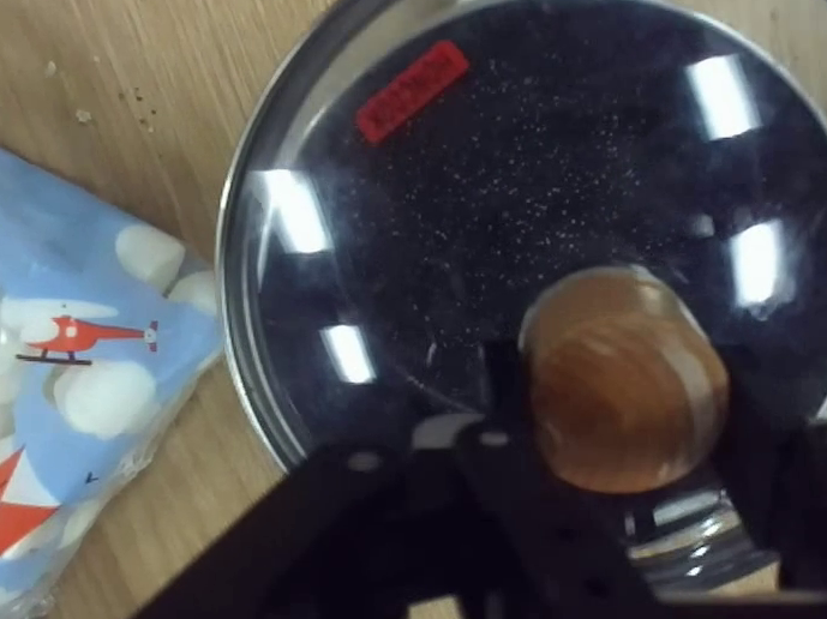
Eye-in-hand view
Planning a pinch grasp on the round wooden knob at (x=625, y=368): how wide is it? approximately 32 mm
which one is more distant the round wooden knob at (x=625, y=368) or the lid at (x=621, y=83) the lid
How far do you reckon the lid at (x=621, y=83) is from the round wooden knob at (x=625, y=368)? approximately 62 mm
